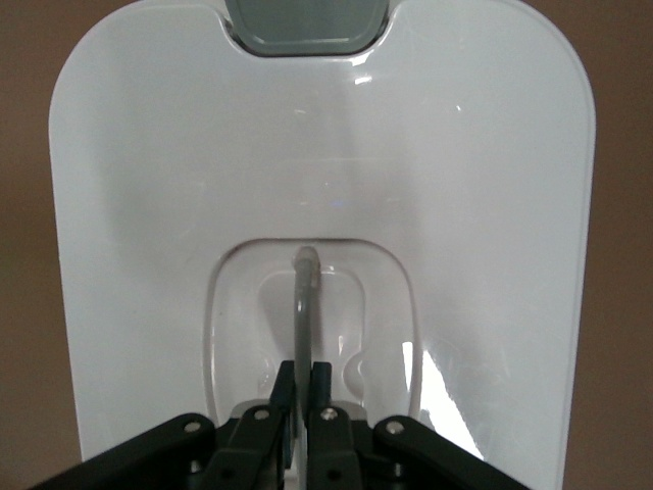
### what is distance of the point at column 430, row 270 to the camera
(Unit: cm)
16.2cm

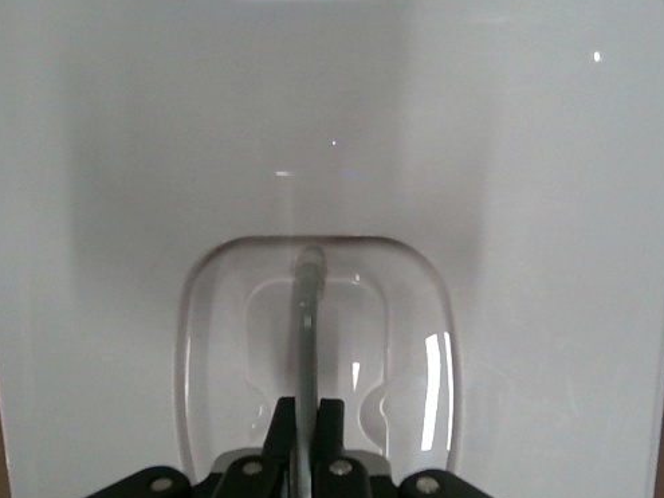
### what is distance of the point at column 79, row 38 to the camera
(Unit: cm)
16.6cm

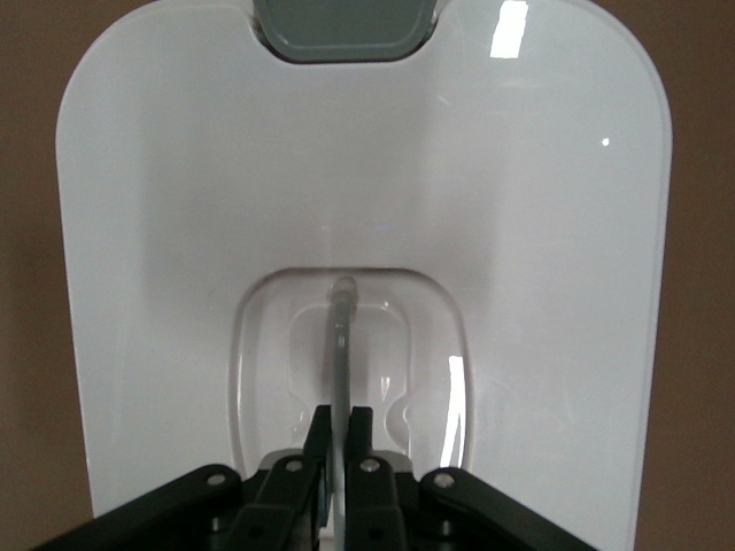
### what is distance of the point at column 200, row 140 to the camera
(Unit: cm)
16.0cm

